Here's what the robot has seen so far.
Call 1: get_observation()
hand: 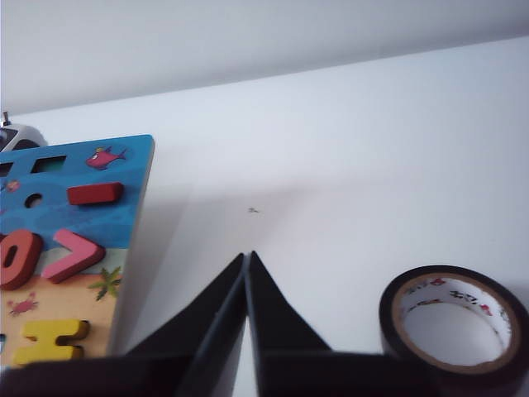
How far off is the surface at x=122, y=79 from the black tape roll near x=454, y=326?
53.1cm
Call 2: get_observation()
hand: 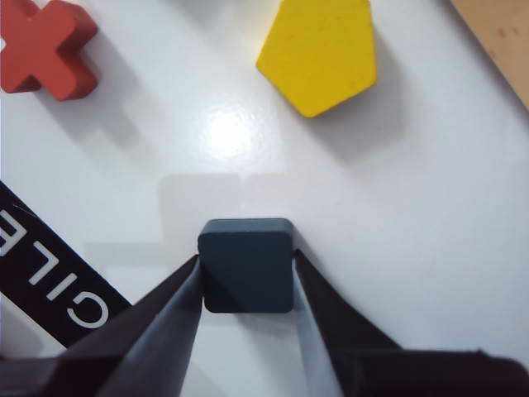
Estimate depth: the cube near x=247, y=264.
12.9cm
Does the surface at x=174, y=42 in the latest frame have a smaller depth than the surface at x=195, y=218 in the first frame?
yes
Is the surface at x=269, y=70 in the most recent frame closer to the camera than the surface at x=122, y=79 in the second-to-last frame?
yes
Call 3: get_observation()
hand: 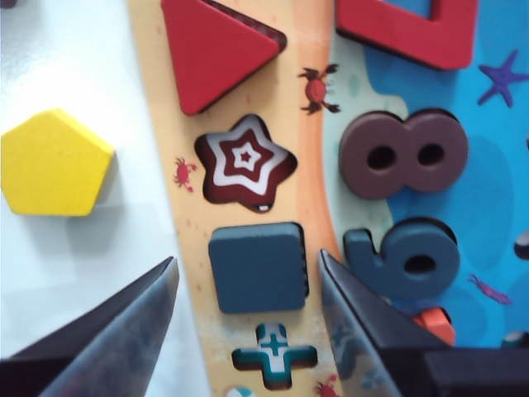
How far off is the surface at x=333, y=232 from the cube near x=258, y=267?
2.9cm
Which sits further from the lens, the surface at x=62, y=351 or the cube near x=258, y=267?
the cube near x=258, y=267
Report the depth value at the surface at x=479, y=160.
12.3cm
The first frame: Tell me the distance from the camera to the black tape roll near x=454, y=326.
18.8cm
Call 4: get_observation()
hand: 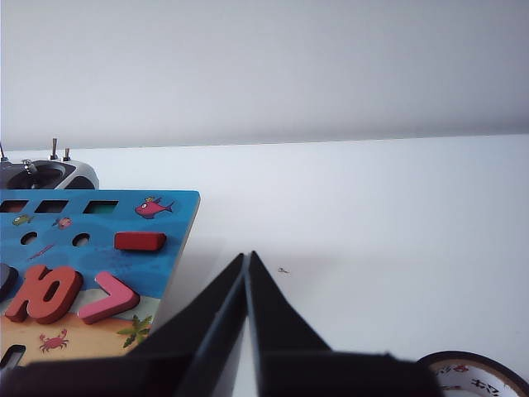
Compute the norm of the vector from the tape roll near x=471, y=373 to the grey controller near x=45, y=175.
40.0cm
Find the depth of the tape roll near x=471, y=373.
19.1cm
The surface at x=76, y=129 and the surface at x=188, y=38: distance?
25.3cm
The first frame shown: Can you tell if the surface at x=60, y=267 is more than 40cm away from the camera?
no
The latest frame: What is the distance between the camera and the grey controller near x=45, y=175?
38.7cm
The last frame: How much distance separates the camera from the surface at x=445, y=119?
52.0cm
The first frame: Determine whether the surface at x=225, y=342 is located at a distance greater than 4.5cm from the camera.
yes
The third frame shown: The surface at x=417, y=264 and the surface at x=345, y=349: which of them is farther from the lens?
the surface at x=417, y=264
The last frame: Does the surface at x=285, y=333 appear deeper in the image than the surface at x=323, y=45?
no
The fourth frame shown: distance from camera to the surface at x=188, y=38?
51.1cm
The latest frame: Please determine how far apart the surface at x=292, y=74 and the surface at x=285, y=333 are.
47.5cm
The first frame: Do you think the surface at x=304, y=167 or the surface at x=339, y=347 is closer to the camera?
the surface at x=339, y=347
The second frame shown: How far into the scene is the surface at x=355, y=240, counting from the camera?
13.6cm
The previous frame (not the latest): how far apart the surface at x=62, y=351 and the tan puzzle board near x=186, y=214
6.1cm
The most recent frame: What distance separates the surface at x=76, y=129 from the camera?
61.7cm
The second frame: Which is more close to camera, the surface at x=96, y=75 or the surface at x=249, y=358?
the surface at x=96, y=75
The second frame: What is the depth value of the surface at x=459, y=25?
10.8cm
